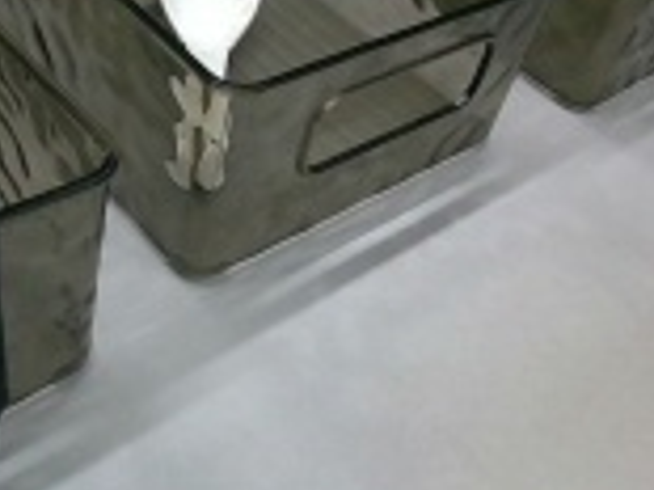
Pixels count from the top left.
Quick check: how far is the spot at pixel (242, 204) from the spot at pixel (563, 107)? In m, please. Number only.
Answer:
0.184
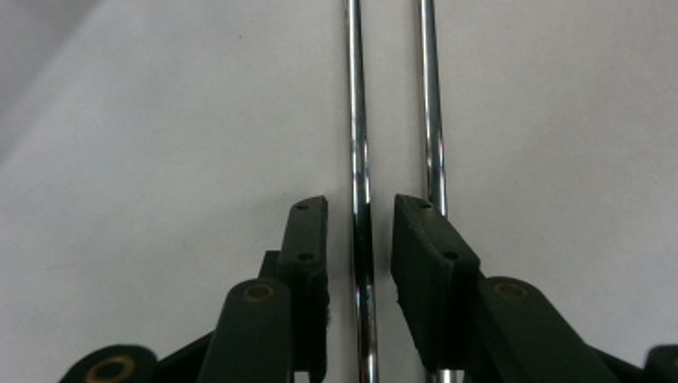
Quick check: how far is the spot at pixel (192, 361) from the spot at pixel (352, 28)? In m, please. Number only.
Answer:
0.092
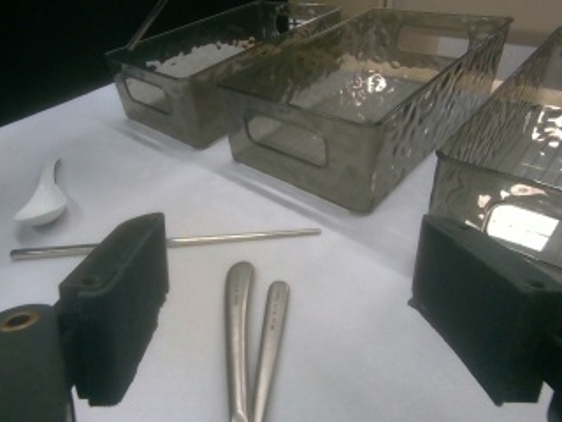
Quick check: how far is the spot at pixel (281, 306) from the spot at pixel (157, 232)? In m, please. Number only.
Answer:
0.155
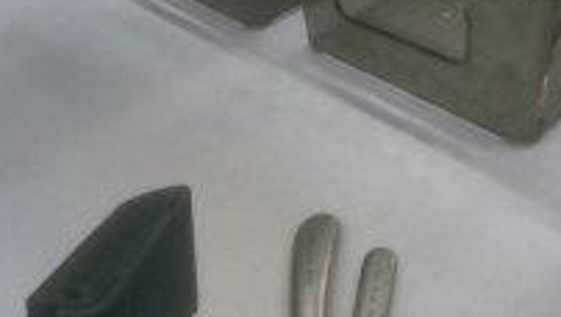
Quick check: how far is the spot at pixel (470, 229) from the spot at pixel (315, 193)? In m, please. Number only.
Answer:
0.070
